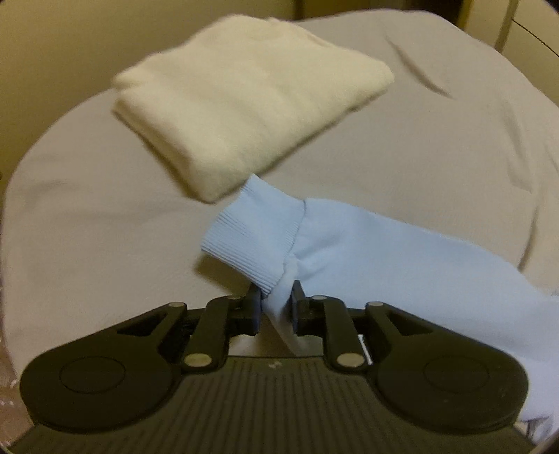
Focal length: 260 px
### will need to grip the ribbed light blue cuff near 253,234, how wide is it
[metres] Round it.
0.04 m wide.

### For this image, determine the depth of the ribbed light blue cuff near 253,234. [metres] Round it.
About 0.15 m.

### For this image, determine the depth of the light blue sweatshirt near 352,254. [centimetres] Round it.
17 cm.

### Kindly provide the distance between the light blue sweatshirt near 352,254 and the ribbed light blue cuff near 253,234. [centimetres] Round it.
Straight line: 7 cm.

